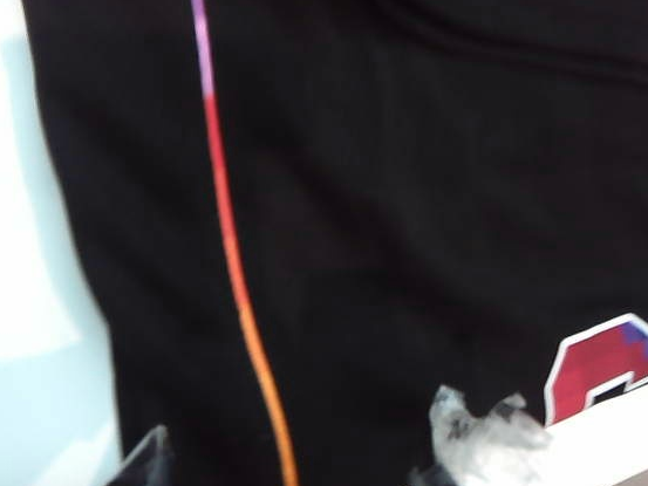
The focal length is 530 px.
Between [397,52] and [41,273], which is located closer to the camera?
[41,273]

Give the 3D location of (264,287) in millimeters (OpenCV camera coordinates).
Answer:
(-19, 14, 170)

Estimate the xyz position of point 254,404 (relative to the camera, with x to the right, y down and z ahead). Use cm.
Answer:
(-2.2, 5.2, 17.1)

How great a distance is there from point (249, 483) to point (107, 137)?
0.380ft

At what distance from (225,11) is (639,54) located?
0.185 m

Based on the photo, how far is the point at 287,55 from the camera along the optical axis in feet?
0.537

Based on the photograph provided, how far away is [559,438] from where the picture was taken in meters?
0.235

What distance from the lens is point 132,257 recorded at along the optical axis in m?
0.152

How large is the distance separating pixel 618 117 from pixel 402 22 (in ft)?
0.388

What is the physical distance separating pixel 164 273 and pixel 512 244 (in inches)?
5.33

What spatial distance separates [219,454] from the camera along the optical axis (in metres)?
0.170

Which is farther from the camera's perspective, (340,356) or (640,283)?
(640,283)

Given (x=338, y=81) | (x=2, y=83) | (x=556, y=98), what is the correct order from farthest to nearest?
(x=556, y=98) > (x=338, y=81) > (x=2, y=83)

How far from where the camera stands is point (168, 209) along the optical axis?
0.155 meters

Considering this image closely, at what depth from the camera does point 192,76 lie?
153 millimetres

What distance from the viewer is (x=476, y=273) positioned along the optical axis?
204 millimetres

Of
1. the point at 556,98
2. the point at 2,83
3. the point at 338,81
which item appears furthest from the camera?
the point at 556,98

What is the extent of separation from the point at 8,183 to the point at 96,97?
1.22 inches

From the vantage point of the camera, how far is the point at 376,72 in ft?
0.584

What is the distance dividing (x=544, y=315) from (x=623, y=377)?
6.6 cm

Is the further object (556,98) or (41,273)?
(556,98)

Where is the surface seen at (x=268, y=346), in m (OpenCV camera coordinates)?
(-0.018, 0.033, 0.172)

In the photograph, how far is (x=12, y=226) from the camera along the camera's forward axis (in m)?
0.139
